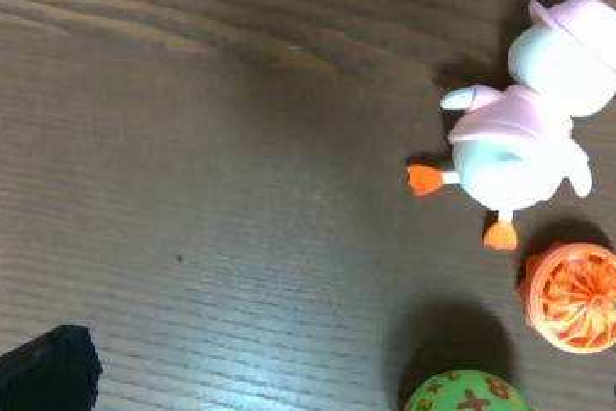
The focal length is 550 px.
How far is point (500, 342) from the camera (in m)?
0.279
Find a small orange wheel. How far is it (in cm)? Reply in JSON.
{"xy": [574, 290], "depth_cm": 25.7}
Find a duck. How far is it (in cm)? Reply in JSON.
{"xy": [518, 153], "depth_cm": 23.4}
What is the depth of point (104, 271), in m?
0.269
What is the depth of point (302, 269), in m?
0.275
